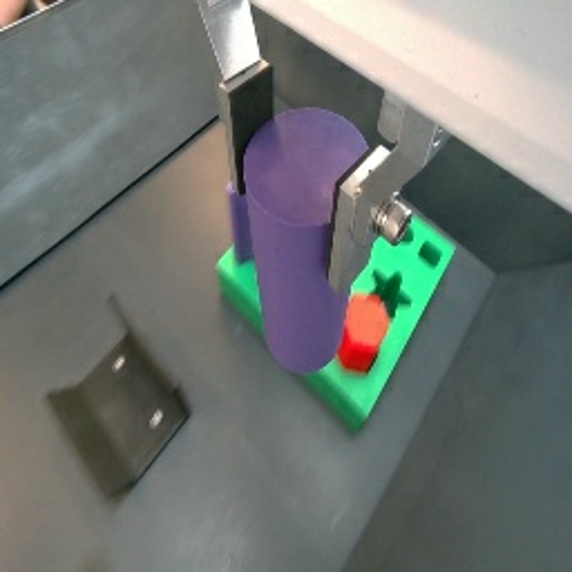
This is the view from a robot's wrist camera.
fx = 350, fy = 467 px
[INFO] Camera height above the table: 16.5 in
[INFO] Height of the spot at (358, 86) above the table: 3.2 in
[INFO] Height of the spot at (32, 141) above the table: 3.0 in
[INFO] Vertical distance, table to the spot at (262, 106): 12.8 in
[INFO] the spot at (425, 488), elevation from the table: 1.5 in
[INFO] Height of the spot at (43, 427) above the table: 0.0 in
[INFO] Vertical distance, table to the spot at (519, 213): 3.3 in
